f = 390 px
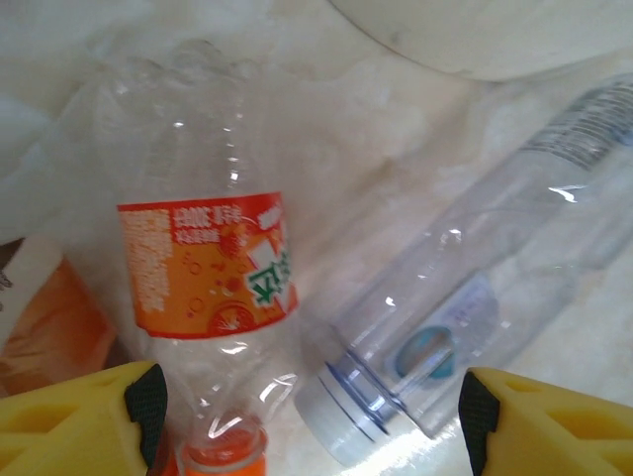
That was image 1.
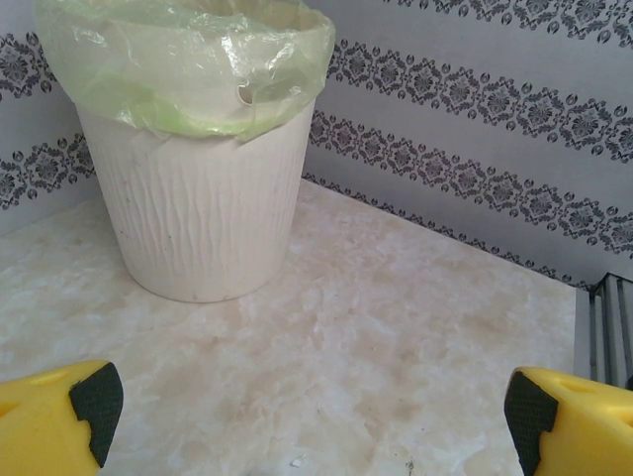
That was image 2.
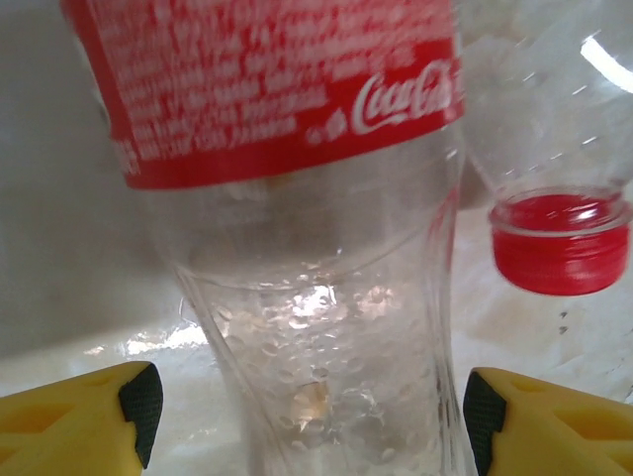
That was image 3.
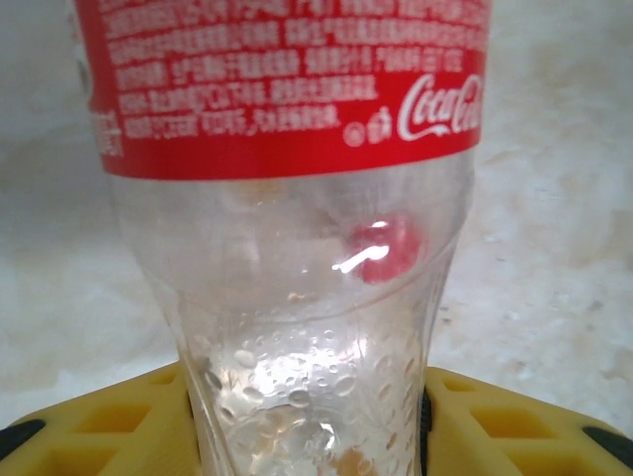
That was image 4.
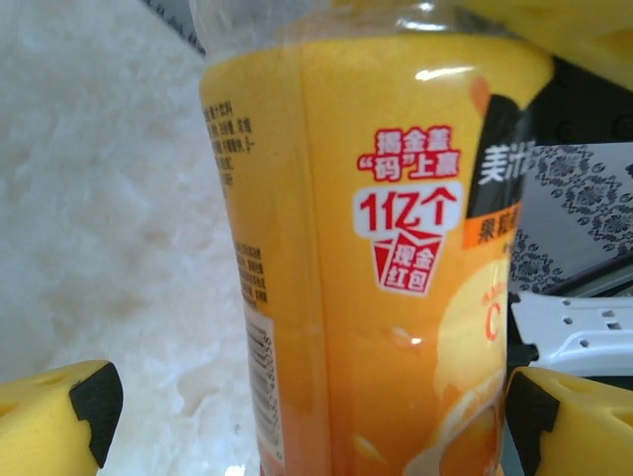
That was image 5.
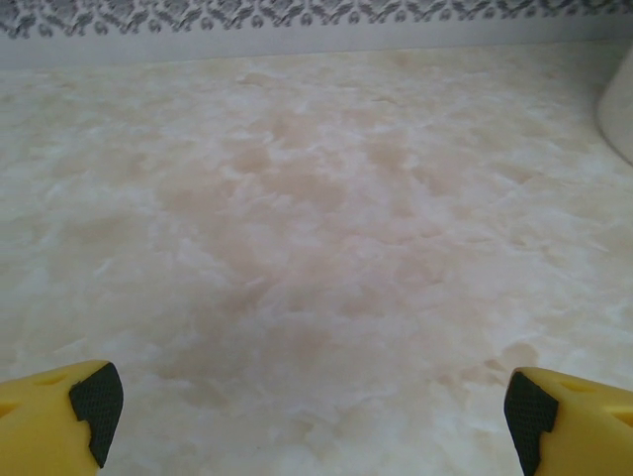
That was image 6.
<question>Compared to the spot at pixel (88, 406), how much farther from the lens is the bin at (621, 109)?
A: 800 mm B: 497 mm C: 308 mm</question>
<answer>C</answer>
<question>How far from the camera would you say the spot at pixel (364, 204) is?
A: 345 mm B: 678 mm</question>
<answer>A</answer>
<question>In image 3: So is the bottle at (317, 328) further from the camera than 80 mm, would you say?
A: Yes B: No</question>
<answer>A</answer>
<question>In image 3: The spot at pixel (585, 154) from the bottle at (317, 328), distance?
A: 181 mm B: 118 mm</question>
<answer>B</answer>
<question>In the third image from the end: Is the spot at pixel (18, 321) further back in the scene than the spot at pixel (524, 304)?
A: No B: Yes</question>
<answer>A</answer>
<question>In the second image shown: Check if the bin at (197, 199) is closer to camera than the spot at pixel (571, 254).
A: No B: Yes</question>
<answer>B</answer>
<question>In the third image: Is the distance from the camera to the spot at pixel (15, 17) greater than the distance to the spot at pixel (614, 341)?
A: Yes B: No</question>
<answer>B</answer>
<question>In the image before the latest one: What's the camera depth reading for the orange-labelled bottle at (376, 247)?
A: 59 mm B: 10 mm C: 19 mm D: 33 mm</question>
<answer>A</answer>
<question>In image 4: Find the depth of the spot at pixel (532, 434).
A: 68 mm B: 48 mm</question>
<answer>A</answer>
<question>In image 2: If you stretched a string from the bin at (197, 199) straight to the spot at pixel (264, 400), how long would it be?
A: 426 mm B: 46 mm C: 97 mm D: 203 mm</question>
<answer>D</answer>
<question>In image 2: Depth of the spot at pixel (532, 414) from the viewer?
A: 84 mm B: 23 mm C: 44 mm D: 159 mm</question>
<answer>A</answer>
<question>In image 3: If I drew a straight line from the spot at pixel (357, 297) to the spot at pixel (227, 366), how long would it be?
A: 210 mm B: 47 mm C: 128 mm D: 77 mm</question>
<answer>B</answer>
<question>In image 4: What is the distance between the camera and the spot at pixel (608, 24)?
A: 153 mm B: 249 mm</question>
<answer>B</answer>
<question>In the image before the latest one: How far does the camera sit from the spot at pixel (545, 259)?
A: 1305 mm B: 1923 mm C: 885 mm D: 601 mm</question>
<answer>D</answer>
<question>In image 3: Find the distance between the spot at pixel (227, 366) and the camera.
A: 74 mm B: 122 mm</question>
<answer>B</answer>
